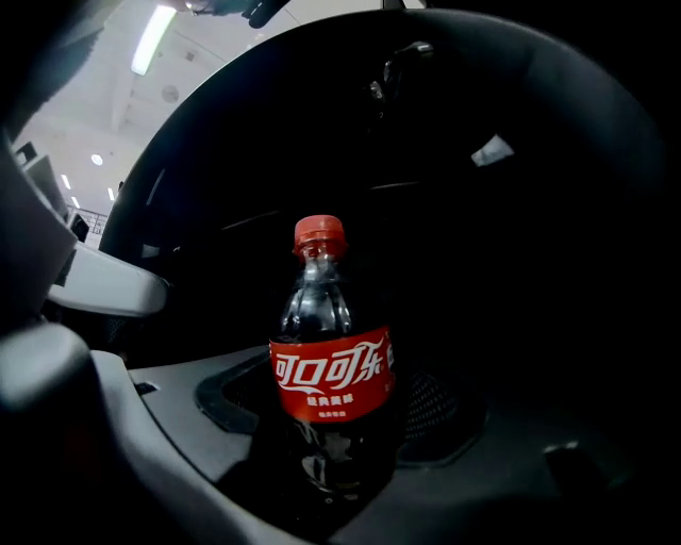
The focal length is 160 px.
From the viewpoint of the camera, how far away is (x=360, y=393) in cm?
6.2

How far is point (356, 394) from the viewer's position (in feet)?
0.202

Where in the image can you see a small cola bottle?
[332,384]
